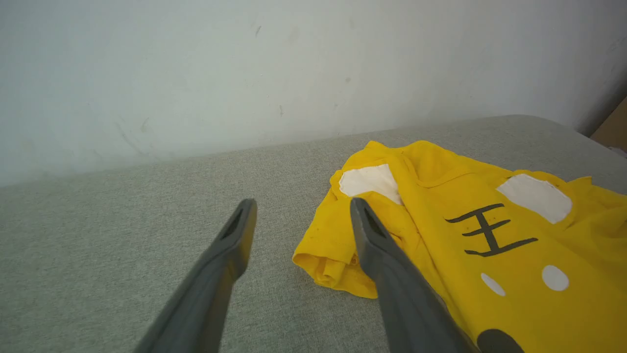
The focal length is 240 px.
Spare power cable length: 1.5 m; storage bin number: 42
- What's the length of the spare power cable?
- The spare power cable is 1.5 m long.
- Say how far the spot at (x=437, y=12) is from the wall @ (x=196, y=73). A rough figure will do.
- Close to 41 centimetres.
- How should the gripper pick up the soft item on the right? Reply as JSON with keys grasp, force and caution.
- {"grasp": "pinch a raised fold between the fingers", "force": "light to moderate", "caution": "lift slowly, since it will sag and change shape"}
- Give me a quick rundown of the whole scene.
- A crumpled yellow garment with white patches and black markings lies on a grey surface, towards the right. A pale, slightly scuffed wall is behind it, and a bit of something brown shows at the right edge. Two dark gripper fingers reach in from the bottom.
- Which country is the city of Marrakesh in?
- Marrakesh is in Morocco.
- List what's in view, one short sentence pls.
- There's a yellow garment, a grey surface, a pale wall, two dark gripper fingers and part of something brown at the right edge.
